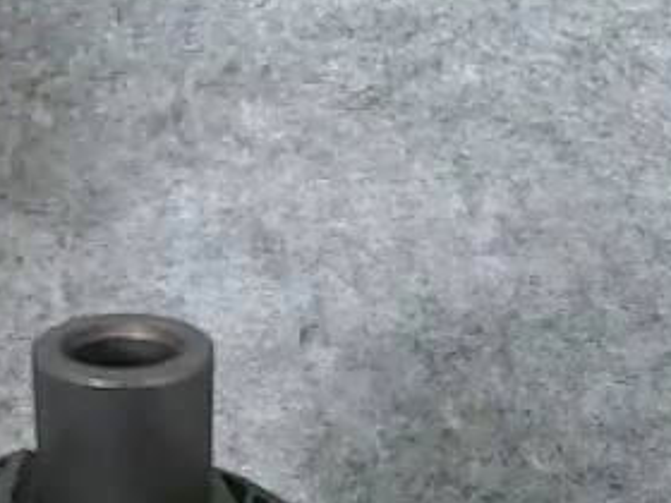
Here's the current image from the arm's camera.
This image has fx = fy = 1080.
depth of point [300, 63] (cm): 28.8
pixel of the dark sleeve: [123, 422]
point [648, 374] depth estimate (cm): 24.8
